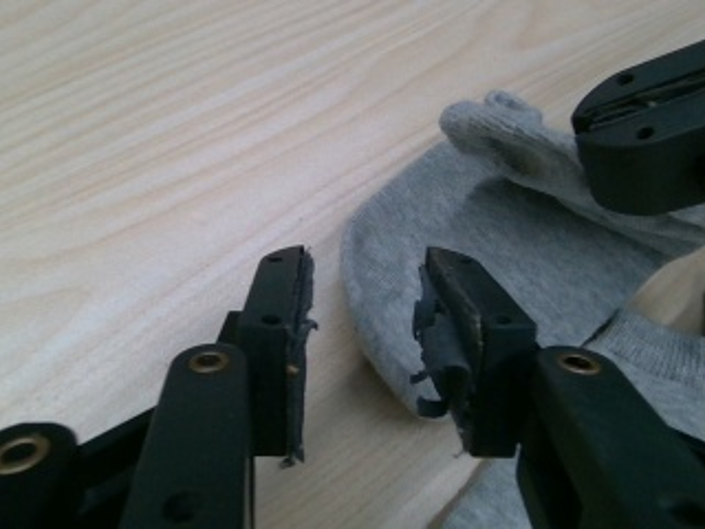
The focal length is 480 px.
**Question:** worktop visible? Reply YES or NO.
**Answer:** YES

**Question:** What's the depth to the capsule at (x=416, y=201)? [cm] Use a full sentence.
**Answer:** I can't tell, because I don't see any capsule.

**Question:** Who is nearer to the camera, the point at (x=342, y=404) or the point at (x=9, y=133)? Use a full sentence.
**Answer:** Checking the point at (x=342, y=404) against the point at (x=9, y=133), the one with less depth is the point at (x=342, y=404).

